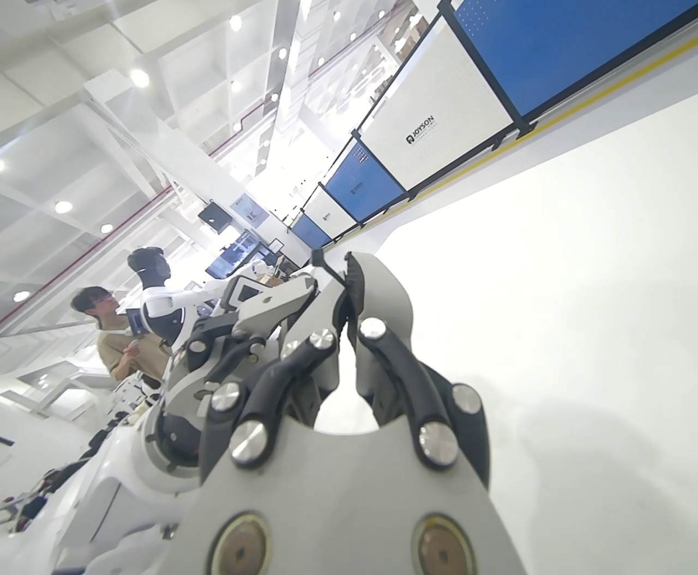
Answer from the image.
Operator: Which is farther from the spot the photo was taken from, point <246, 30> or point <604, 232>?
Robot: point <246, 30>
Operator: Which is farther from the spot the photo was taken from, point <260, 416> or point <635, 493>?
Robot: point <635, 493>
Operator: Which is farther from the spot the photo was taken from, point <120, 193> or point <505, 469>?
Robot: point <120, 193>
